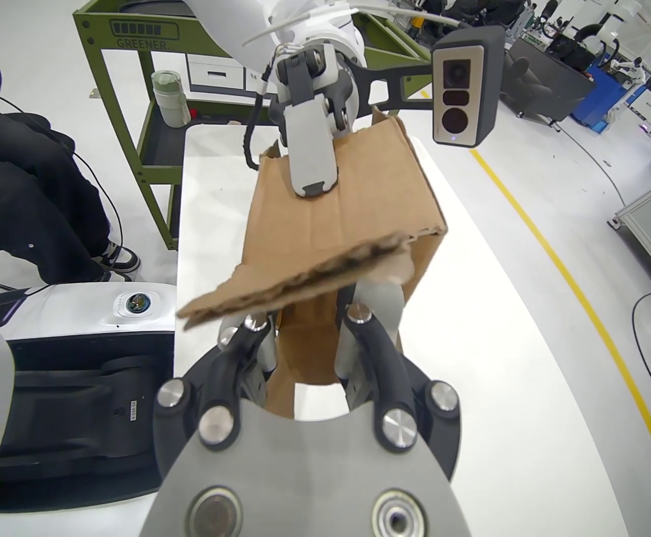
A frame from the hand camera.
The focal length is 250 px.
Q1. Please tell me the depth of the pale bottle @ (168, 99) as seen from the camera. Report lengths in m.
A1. Approximately 0.662 m.

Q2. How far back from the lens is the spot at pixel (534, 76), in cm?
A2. Its depth is about 273.4 cm.

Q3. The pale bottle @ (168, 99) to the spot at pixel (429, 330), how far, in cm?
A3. Approximately 86.7 cm.

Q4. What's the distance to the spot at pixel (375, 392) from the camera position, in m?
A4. Looks like 0.066 m.

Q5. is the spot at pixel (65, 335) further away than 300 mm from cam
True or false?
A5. true

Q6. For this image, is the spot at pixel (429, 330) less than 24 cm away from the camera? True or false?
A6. false

